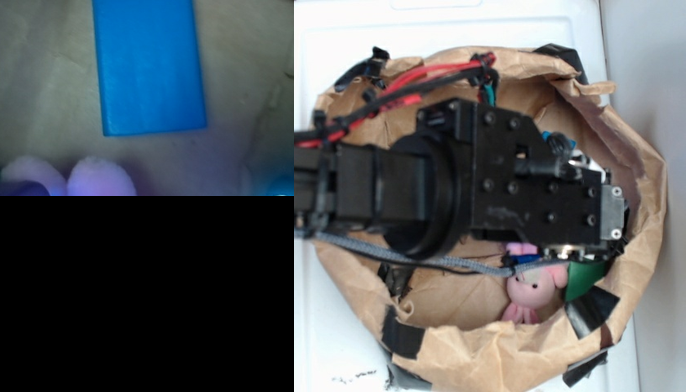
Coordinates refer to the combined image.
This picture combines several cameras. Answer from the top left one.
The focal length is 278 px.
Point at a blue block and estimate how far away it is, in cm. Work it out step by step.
Location: (145, 29)
Edges: (95, 35), (195, 26)
Span in the image = √((195 - 95)² + (35 - 26)²) = 100 px
Real span ≈ 2.9 cm
Depth = focal length · real span / span in the image = 278 · 2.9 / 100 = 8.1 cm
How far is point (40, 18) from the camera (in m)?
0.088
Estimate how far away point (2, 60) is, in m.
0.084
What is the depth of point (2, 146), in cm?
8.6
